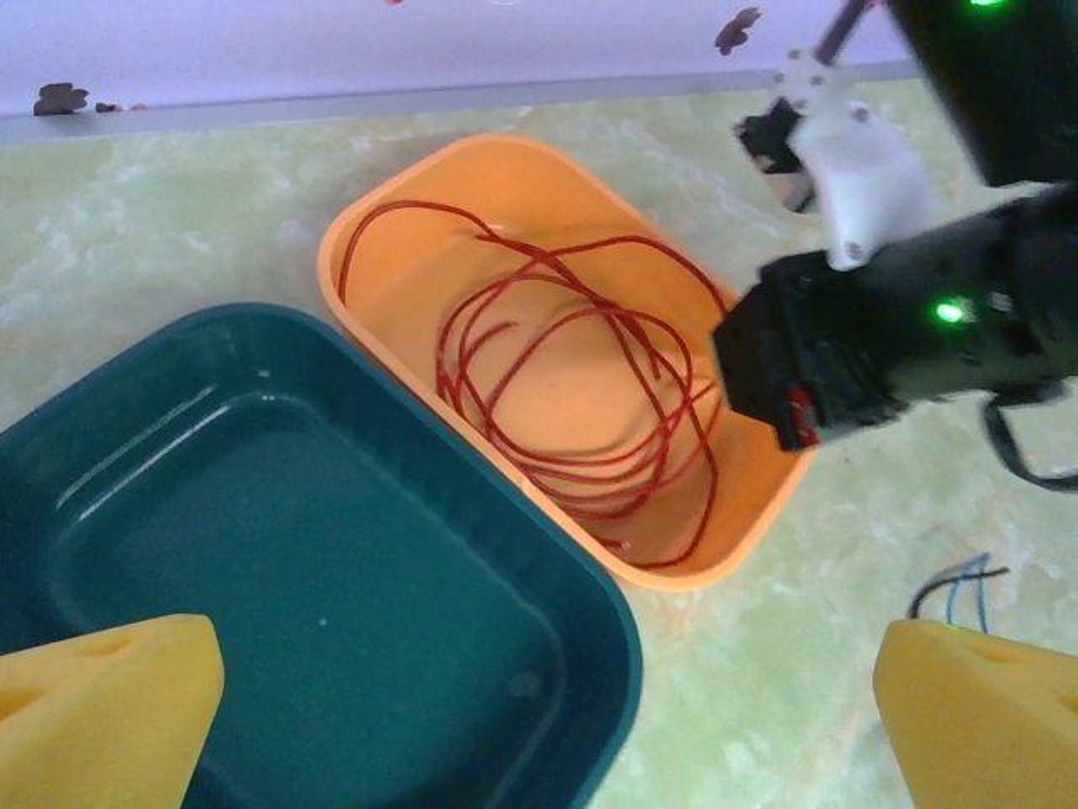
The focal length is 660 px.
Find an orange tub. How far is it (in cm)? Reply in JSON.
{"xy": [506, 171], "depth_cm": 37.4}
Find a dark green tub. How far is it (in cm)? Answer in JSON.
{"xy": [304, 558], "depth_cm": 30.1}
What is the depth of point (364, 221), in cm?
32.0
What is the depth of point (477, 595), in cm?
31.0
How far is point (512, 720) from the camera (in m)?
0.292
